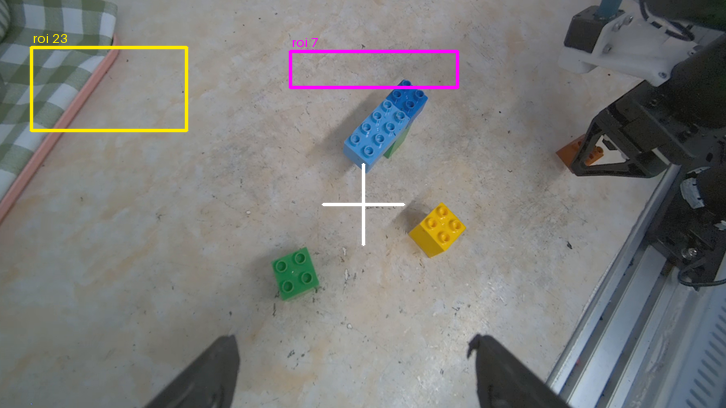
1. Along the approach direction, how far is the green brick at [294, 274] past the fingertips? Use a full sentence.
Projected onto the approach axis, the distance from the fingertips to the green brick at [294, 274] comes to 10.6 centimetres.
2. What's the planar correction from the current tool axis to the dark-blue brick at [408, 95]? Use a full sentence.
To face the dark-blue brick at [408, 95] head-on, the hand should translate 6.2 centimetres right and 4.4 centimetres up.
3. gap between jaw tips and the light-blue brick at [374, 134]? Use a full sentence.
The light-blue brick at [374, 134] lies roughly 18.8 centimetres from the fingertips.
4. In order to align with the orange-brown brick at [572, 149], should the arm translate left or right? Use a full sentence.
Relative to the end effector, the orange-brown brick at [572, 149] falls on the right.
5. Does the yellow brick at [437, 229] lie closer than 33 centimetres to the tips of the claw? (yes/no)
Yes.
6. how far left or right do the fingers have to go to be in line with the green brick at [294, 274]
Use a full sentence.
To be in line with the green brick at [294, 274], the fingertips should slide 4.3 centimetres left.
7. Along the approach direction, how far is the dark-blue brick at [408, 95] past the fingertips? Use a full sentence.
Ignoring sideways offset, the dark-blue brick at [408, 95] is ahead of the fingertips along the tool axis by 22.0 centimetres.
